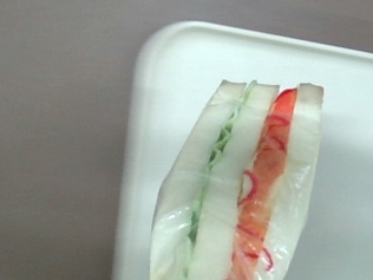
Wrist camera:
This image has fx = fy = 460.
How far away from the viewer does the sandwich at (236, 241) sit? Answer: Roughly 5.0 inches from the viewpoint.
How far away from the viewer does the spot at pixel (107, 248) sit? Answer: Roughly 12.7 inches from the viewpoint.
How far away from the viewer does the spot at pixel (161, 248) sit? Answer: Roughly 5.1 inches from the viewpoint.
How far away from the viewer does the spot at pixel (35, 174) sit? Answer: Roughly 12.6 inches from the viewpoint.
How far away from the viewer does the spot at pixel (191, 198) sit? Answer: Roughly 5.2 inches from the viewpoint.
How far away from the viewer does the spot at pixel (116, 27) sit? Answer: Roughly 11.8 inches from the viewpoint.
